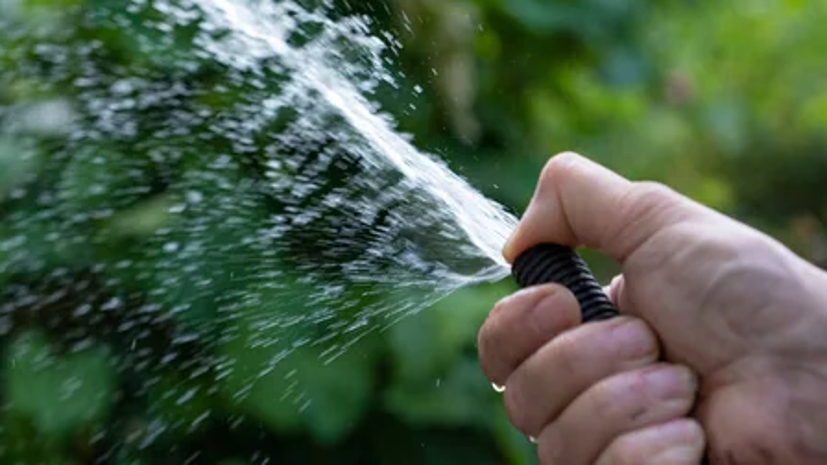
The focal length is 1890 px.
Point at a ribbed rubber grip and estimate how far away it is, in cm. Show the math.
Position in the image: (563, 275)
Opposite edges: (523, 253), (617, 310)
Size in pixels = √((617 - 523)² + (310 - 253)²) = 110 px
True size ≈ 3.2 cm
Distance = focal length × true size / size in pixels = 1890 × 3.2 / 110 = 55.0 cm
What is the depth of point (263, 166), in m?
0.724
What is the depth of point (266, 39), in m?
0.737
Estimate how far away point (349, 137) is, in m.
0.678
